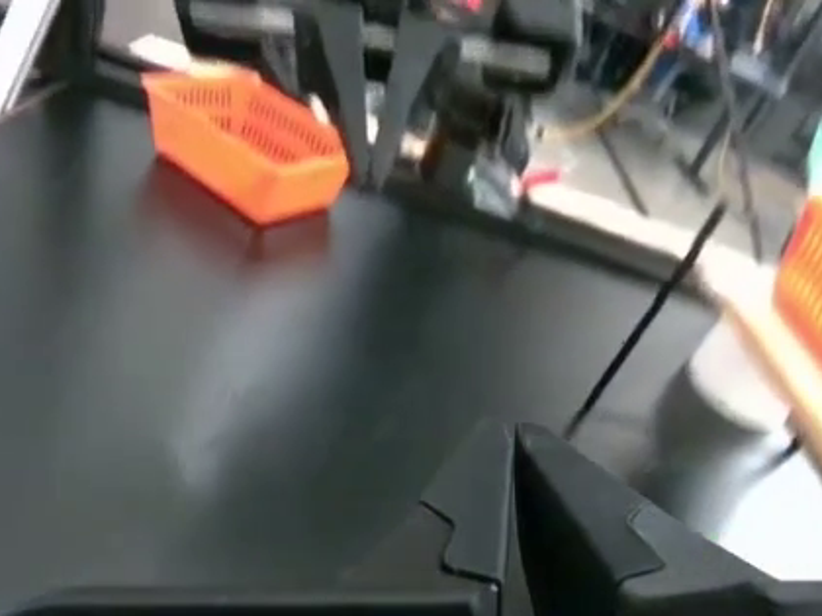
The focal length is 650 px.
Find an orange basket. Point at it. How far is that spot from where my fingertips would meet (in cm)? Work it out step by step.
Where the fingertips would meet: at (529, 459), depth ≈ 10.9 cm
Orange basket: at (229, 147), depth ≈ 45.8 cm
Forward = object depth − fingertip depth = 45.8 − 10.9 = 34.9 cm
Right of the fingertips ≈ -17.9 cm
Down from the fingertips ≈ -16.3 cm
Straight-line distance = √(forward² + right² + down²) = √(34.9² + (-17.9)² + (-16.3)²) = 42.5 cm
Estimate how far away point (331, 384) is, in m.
0.387
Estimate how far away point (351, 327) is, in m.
0.434
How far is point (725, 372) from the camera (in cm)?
53.1
